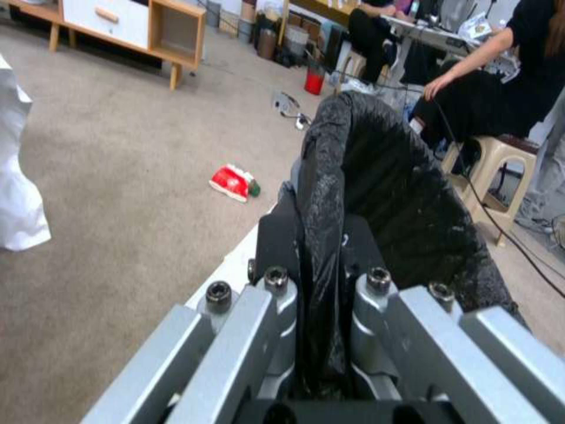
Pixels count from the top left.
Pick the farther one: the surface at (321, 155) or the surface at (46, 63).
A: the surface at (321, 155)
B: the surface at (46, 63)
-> B
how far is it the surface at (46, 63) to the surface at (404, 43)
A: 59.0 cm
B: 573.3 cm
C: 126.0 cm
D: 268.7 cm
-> D
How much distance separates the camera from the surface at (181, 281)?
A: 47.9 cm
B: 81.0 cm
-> B
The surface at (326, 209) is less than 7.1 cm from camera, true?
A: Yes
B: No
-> B
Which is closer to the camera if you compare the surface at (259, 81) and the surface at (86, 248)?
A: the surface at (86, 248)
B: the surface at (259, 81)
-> A
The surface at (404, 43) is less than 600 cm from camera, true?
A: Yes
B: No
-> A
